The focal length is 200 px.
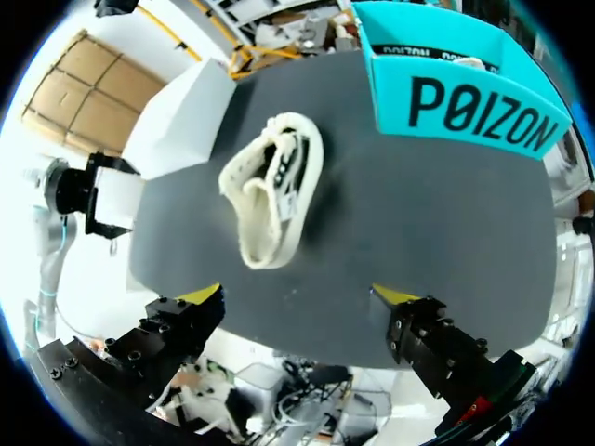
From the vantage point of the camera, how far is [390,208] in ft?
0.85

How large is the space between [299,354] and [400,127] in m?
0.39

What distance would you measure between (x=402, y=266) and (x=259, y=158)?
25.7cm

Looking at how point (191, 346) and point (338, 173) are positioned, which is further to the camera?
point (338, 173)

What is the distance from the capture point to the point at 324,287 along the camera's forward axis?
27.1 centimetres

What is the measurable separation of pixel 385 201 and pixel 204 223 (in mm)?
348

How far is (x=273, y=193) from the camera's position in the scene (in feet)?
0.76

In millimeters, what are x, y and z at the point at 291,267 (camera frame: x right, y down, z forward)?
(-9, 71, 297)

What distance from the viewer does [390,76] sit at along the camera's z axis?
16.8cm

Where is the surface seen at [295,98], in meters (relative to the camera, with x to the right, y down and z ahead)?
(-0.005, -0.272, 0.377)

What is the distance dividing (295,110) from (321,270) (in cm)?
31.8

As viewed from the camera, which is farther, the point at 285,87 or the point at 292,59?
the point at 292,59

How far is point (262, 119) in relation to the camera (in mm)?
397

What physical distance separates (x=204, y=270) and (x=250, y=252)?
0.512 ft

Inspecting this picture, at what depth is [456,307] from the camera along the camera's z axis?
0.19 metres

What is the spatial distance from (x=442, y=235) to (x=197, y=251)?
0.45 metres

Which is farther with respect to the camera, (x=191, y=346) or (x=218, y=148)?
(x=218, y=148)

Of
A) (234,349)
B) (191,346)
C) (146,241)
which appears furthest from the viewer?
(234,349)

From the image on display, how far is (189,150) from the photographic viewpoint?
0.38 metres

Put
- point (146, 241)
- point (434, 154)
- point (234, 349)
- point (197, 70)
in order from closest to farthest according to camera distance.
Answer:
point (434, 154) → point (197, 70) → point (146, 241) → point (234, 349)

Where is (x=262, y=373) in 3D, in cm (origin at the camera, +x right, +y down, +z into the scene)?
(-18.4, 81.5, 80.3)

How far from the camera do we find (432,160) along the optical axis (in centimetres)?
24.5

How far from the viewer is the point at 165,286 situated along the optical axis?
41.0 cm
